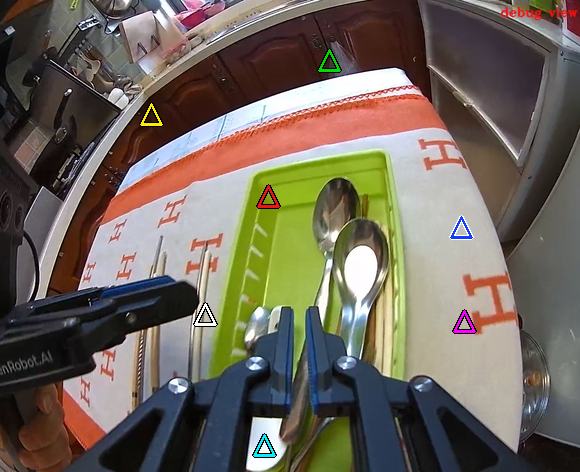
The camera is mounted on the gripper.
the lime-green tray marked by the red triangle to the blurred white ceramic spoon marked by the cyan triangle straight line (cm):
20.5
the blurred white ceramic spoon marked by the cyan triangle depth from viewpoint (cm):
12.7
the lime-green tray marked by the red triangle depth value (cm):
22.6
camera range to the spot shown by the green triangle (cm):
73.2
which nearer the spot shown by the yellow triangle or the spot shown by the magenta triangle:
spot shown by the magenta triangle
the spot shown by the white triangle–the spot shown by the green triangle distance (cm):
90.1
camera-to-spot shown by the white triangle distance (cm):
21.8
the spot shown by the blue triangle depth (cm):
16.3
